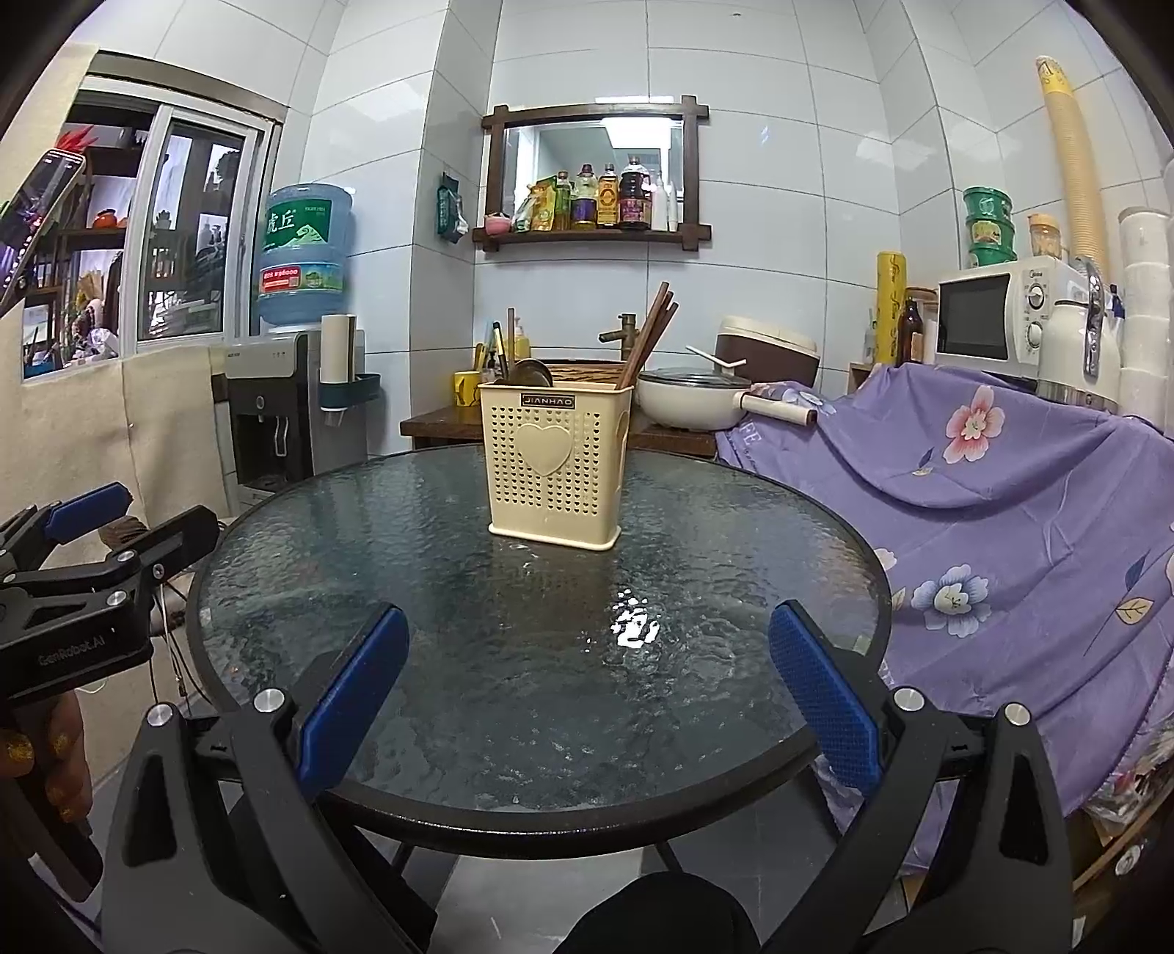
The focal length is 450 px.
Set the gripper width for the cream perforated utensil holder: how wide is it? around 13.6 centimetres
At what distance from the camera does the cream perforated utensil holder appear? around 42.0 centimetres
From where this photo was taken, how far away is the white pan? around 97.9 centimetres
